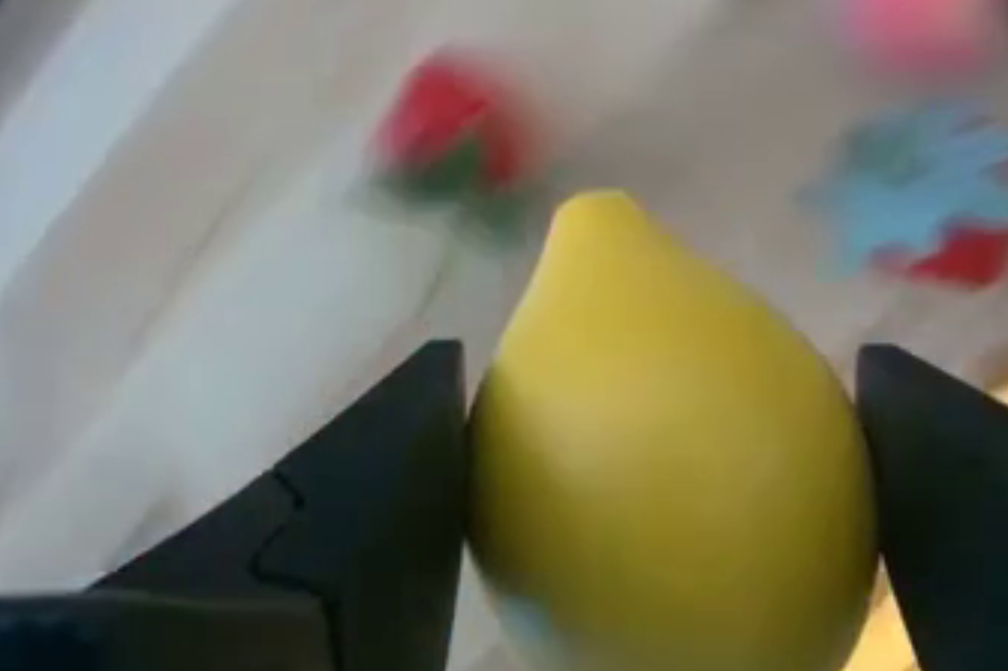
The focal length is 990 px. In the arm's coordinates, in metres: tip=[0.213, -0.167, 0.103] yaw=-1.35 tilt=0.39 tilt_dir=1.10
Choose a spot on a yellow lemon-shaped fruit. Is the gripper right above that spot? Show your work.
Yellow lemon-shaped fruit: at (669, 446)
Where the gripper would land: (692, 389)
Gap right in the image ≈ 0.003 m
Gap up in the image ≈ 0.001 m
Image right, in the arm's axes = (cos(yaw), sin(yaw)) = (cos(-1.35), sin(-1.35)) = (0.219, -0.976)
Image up, in the arm's axes = (-sin(yaw), cos(yaw)) = (0.976, 0.219)
Move = gap right · image right + gap up · image up = 0.003 · (0.219, -0.976) + 0.001 · (0.976, 0.219) = (0.002, -0.003) m
Goal = tip + move = (0.213, -0.167) + (0.002, -0.003) = (0.215, -0.170) m
Length of the move = √(0.002² + (-0.003)²) = 0.004 m
Lined up (within 0.02 m)? 0.004 < 0.02, so yes
